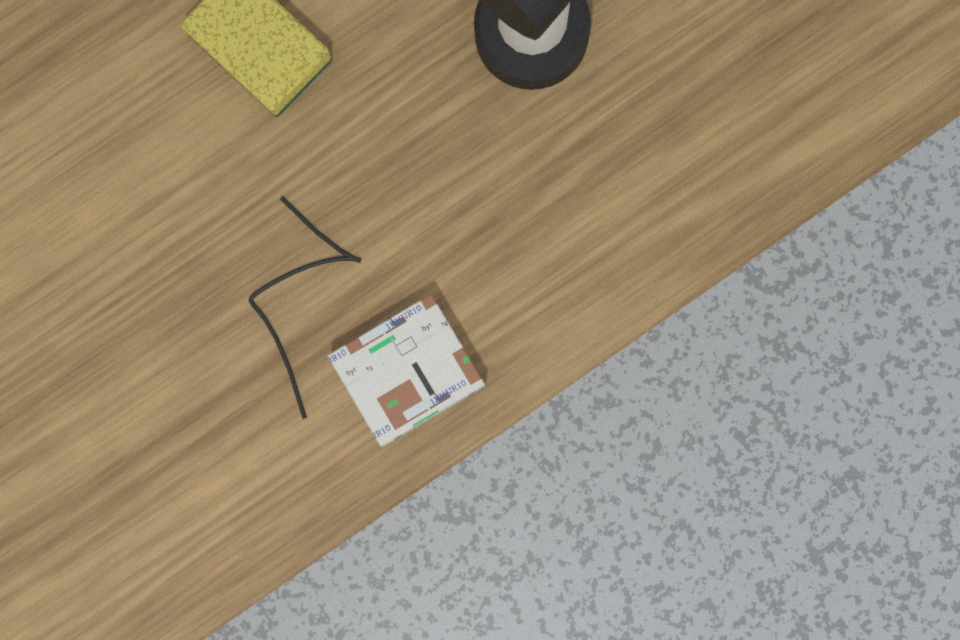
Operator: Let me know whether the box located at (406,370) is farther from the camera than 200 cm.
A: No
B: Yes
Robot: A
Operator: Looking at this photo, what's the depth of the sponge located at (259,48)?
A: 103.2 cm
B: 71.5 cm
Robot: A
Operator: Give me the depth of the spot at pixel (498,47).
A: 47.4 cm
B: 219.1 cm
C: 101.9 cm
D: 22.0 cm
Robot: C
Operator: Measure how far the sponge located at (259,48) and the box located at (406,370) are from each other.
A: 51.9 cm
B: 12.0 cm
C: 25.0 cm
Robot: C
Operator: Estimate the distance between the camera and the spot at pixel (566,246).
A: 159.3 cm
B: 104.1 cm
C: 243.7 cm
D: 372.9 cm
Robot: B
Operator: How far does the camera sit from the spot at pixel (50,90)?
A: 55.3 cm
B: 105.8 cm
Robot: B
